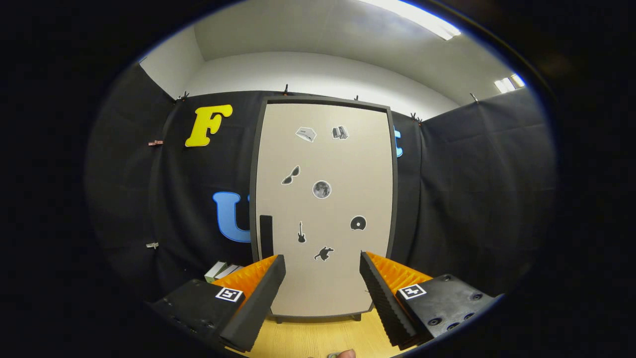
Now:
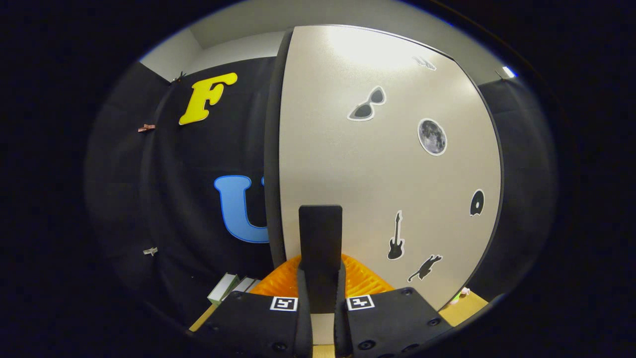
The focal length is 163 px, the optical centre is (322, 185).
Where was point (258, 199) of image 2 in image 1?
[244, 210]
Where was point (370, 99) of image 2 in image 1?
[292, 174]
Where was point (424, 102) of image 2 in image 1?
[322, 170]
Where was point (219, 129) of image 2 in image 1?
[217, 152]
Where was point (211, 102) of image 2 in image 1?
[212, 131]
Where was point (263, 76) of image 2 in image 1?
[253, 113]
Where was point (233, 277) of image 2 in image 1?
[223, 264]
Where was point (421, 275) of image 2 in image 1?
[322, 257]
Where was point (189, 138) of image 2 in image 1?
[193, 158]
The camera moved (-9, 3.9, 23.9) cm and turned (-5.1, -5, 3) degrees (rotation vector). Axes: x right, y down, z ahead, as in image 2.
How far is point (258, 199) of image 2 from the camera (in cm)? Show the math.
Match in image 1: (244, 210)
Lens distortion: too large to triangulate
Depth ≈ 57.6 cm
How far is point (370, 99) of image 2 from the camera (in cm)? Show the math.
Match in image 1: (292, 174)
Lens distortion: too large to triangulate
Depth ≈ 14.0 cm
